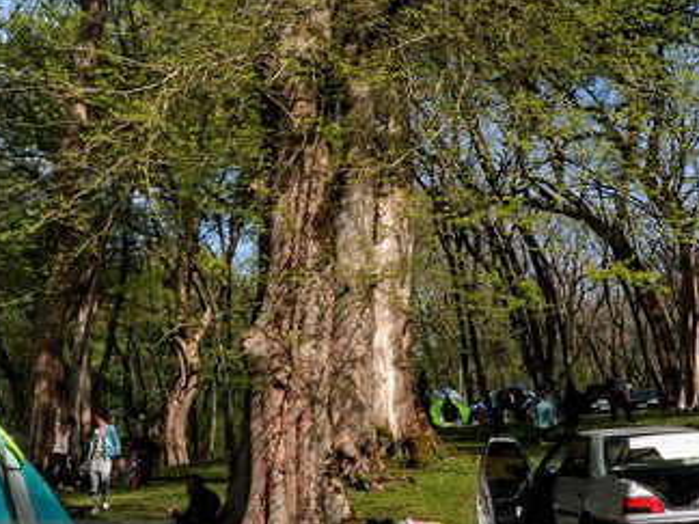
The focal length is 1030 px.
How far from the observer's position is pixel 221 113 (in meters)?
12.5

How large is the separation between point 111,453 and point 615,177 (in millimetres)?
9714

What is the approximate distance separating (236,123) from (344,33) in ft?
5.82

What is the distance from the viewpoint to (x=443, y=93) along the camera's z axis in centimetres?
1260

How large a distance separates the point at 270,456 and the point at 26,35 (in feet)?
49.4

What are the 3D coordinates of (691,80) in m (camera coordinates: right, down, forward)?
(4.75, -2.51, 14.42)

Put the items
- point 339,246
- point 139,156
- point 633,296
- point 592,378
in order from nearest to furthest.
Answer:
point 139,156, point 339,246, point 633,296, point 592,378

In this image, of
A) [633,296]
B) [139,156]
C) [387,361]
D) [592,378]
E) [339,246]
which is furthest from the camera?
[592,378]

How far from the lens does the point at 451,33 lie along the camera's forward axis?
12.2 m

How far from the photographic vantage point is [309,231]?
41.5 ft

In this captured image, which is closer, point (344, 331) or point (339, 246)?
point (339, 246)

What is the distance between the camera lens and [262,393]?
12.2 m

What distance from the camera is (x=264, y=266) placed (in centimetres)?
1404

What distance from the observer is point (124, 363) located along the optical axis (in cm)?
4390

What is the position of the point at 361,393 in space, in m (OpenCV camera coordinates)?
(0.23, 2.56, 19.95)

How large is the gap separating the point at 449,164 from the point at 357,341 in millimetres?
7921

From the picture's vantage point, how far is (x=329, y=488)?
12.7 m

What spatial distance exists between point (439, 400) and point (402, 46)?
978 inches

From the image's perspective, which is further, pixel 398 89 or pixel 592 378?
pixel 592 378

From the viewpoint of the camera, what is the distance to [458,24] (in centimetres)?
1235

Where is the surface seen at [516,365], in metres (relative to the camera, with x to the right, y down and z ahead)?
(8.54, 5.29, 52.40)

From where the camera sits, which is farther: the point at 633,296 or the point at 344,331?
the point at 633,296

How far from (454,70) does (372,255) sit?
2.58 m
